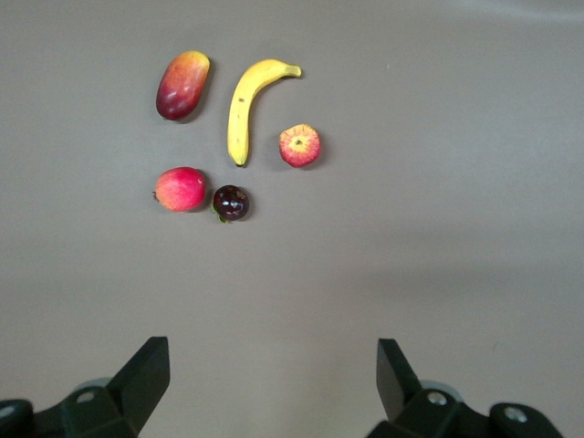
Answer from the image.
[INFO] estimated depth of pixel column 65, row 34: 24.3 in
[INFO] measured distance pixel column 321, row 87 to pixel column 285, row 36: 4.2 in
[INFO] pixel column 559, row 408 distance to camera: 25.2 in
